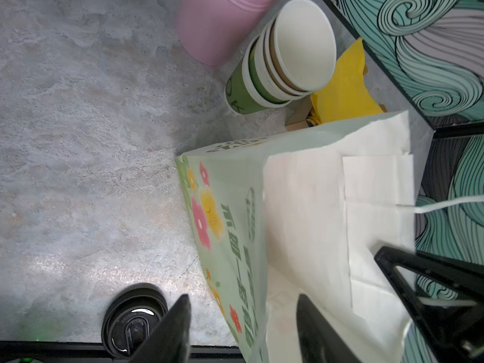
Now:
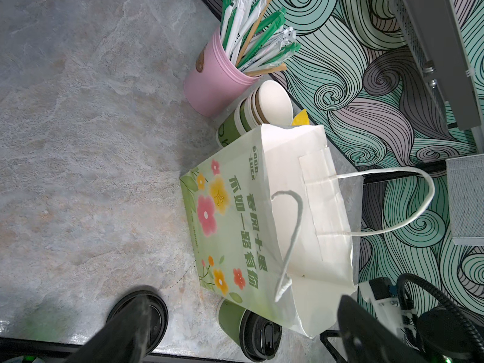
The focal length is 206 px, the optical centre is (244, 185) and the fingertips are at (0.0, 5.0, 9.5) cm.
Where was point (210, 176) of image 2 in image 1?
[200, 183]
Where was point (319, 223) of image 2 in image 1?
[359, 263]
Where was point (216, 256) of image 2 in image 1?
[213, 276]
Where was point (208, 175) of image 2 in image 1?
[197, 178]
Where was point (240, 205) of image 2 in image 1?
[235, 247]
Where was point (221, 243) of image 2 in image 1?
[217, 269]
